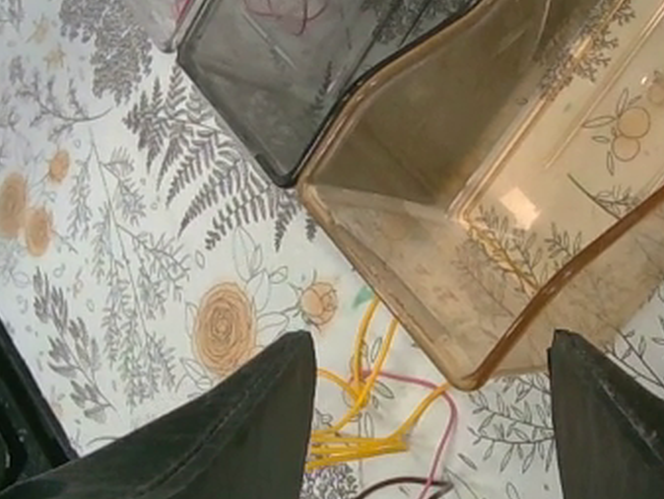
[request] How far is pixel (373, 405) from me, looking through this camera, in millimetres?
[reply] 275 millimetres
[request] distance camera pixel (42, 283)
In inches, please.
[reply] 17.7 inches
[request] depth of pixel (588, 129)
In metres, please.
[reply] 0.228 metres
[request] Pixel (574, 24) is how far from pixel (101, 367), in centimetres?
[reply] 28.0 centimetres
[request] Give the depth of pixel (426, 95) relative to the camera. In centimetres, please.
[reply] 22.3 centimetres
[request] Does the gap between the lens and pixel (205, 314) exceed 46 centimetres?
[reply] no
